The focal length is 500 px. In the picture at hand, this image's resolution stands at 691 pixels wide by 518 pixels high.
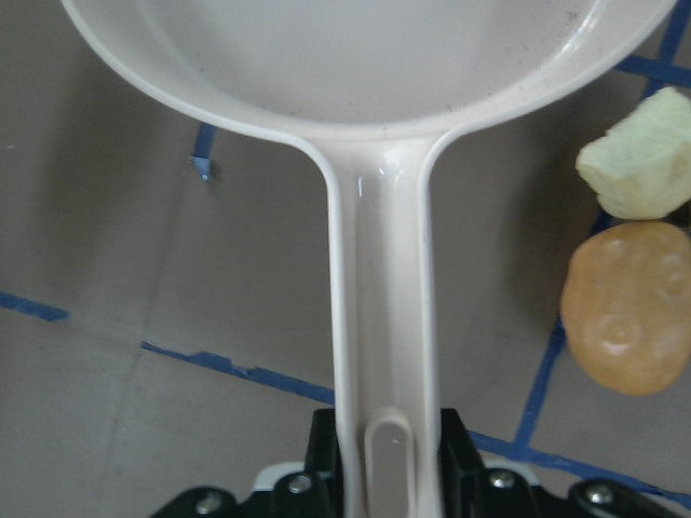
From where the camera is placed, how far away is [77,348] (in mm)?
327

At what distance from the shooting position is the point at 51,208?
0.318 metres

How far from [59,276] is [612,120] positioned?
351mm

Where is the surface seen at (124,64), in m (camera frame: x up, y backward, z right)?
(0.062, -0.159, -0.071)

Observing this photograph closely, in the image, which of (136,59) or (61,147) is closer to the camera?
(136,59)

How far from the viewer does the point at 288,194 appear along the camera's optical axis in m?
0.306

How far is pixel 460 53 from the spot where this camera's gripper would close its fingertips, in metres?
0.145

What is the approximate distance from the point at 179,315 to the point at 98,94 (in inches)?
5.72

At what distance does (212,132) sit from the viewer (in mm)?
305

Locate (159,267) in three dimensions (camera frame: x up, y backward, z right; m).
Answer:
(-0.005, -0.317, -0.119)

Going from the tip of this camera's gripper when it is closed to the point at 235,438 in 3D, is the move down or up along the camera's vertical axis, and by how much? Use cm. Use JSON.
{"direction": "down", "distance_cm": 5.9}

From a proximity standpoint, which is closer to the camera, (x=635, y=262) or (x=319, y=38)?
(x=319, y=38)

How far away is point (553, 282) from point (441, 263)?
0.067 meters

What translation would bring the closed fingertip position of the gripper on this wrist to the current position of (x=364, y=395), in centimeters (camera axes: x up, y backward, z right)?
(1.7, 1.2, -0.7)

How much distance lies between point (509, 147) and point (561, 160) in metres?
0.031

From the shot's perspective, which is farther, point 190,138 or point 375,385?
point 190,138

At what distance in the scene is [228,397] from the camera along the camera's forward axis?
1.058ft

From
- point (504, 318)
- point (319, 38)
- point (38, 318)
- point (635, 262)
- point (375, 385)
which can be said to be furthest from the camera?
point (38, 318)

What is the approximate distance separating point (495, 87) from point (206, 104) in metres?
0.104

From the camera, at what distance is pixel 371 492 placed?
14.4 cm

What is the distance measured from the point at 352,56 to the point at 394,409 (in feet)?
0.443

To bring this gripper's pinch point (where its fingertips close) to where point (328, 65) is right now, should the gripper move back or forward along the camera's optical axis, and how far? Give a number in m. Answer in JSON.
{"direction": "forward", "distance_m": 0.039}

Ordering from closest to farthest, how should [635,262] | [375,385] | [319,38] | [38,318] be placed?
1. [375,385]
2. [319,38]
3. [635,262]
4. [38,318]

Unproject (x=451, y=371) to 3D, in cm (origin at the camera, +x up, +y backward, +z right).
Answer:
(-7.0, -31.0, 6.4)

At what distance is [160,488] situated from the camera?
33.3 centimetres

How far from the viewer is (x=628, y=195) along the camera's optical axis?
9.94 inches

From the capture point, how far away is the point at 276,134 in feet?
0.519
